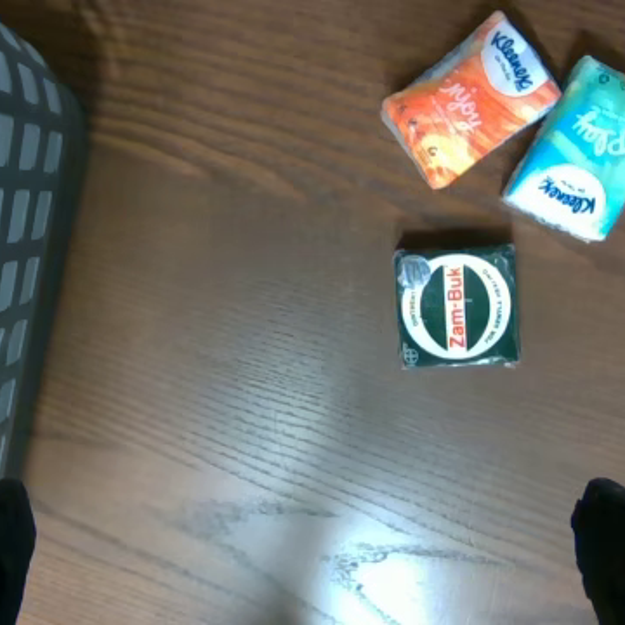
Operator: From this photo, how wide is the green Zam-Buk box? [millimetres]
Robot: 60
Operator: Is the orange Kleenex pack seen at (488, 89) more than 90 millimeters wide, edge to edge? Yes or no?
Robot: No
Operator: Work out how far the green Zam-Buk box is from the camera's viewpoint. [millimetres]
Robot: 293
